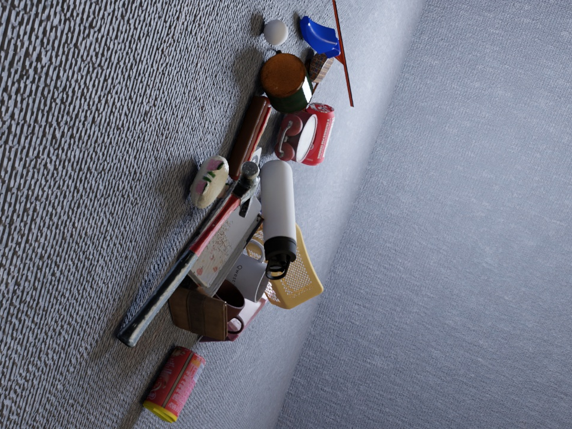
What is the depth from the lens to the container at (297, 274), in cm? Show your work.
Edges: (259, 227), (296, 306)
True size parallel to the image plane ≈ 19.7 cm
Apparent size = sqrt((296 - 259)^2 + (306 - 227)^2) = 87 px
Focal length ≈ 550 px
Distance = focal length * true size / apparent size = 550 * 19.7 / 87 = 124.5 cm
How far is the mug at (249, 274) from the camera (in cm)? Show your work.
Edges: (263, 247), (238, 289)
True size parallel to the image plane ≈ 10.1 cm
Apparent size = sqrt((263 - 238)^2 + (289 - 247)^2) = 49 px
Distance = focal length * true size / apparent size = 550 * 10.1 / 49 = 113.4 cm
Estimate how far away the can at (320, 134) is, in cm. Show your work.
Edges: (320, 103), (316, 165)
True size parallel to the image plane ≈ 15.2 cm
Apparent size = sqrt((320 - 316)^2 + (165 - 103)^2) = 62 px
Distance = focal length * true size / apparent size = 550 * 15.2 / 62 = 134.8 cm
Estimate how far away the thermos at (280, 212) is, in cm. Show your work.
Edges: (275, 159), (282, 278)
True size parallel to the image plane ≈ 24.0 cm
Apparent size = sqrt((282 - 275)^2 + (278 - 159)^2) = 119 px
Distance = focal length * true size / apparent size = 550 * 24.0 / 119 = 110.9 cm
